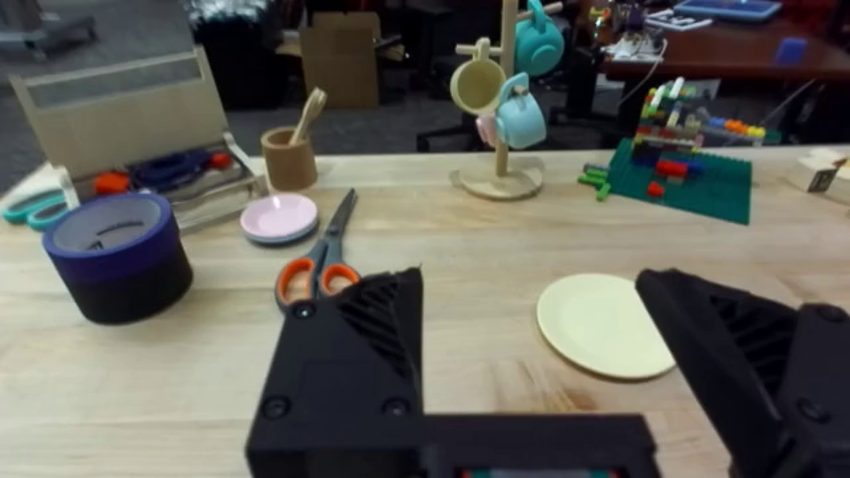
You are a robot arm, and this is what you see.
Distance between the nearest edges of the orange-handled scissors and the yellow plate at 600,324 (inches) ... 6.4
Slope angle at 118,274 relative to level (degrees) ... 90
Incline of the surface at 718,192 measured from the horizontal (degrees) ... 1
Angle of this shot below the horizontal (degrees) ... 36
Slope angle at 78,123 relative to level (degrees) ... 84
